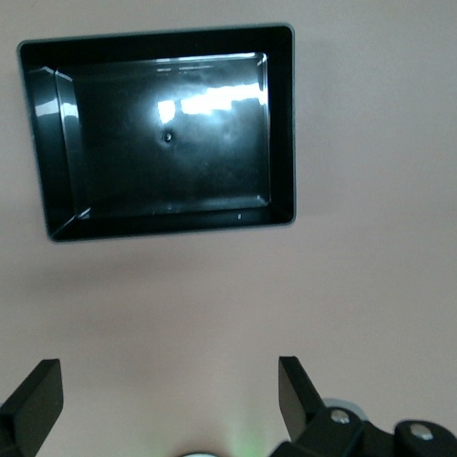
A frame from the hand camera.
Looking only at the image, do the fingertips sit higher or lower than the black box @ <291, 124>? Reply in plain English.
The fingertips are lower in the image.
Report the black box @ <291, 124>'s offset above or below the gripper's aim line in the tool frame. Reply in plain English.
Shift 15.7 cm up to line up.
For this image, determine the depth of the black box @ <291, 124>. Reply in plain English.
Somewhere near 46.4 cm.
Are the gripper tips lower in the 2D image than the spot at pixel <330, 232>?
Yes.
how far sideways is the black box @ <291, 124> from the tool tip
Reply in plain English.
13.6 cm to the right, approximately.
